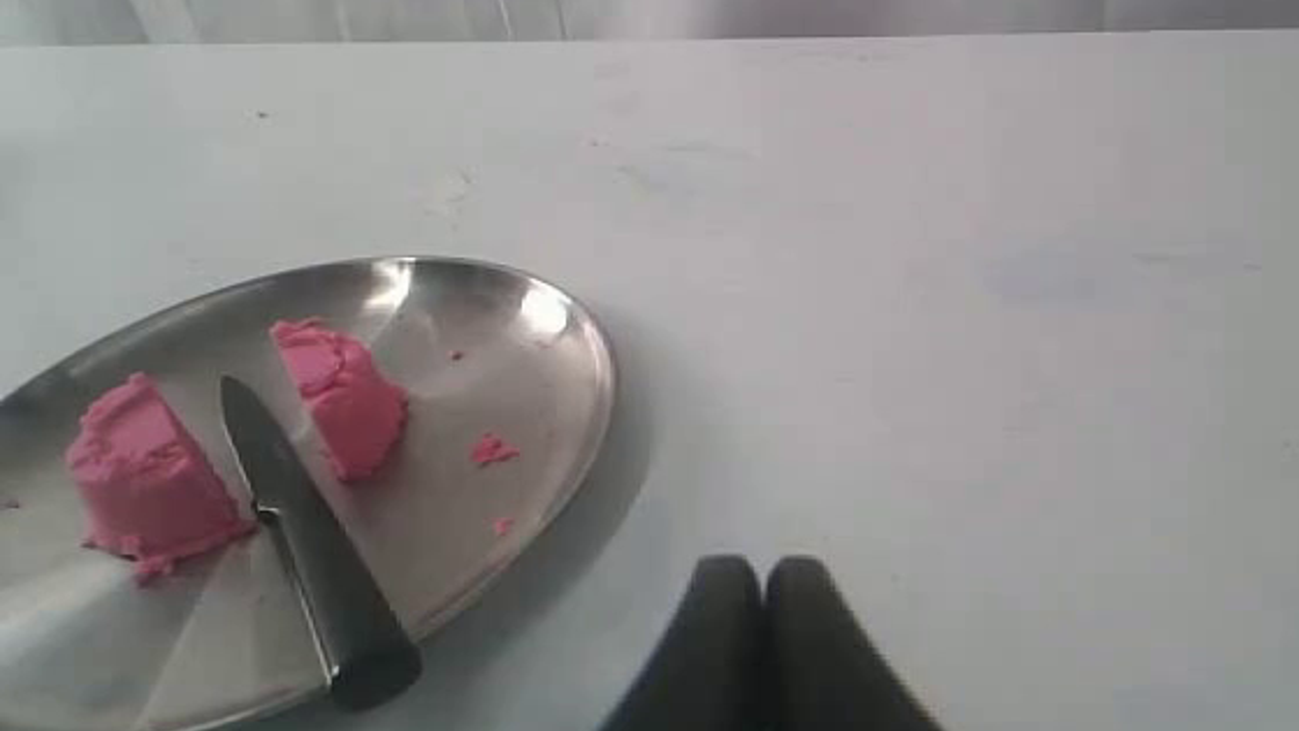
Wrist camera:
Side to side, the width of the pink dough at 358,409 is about 1.2 inches.
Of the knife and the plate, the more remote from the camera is the plate.
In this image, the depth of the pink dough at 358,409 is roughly 17.1 inches.
